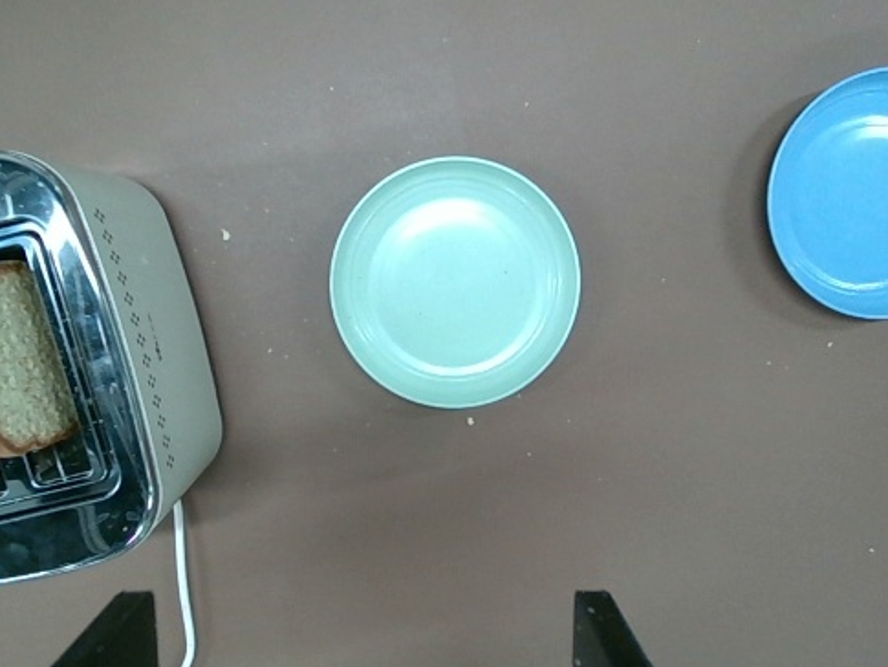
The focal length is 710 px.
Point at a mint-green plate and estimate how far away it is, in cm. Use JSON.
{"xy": [456, 270], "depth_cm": 57.9}
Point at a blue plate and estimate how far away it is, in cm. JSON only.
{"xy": [879, 209], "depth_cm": 57.6}
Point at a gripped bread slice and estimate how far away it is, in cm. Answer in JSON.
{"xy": [0, 380], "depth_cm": 37.9}
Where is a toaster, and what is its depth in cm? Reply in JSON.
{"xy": [70, 504], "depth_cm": 41.7}
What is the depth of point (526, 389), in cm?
59.9
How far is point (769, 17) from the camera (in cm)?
56.4
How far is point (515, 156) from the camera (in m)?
0.574
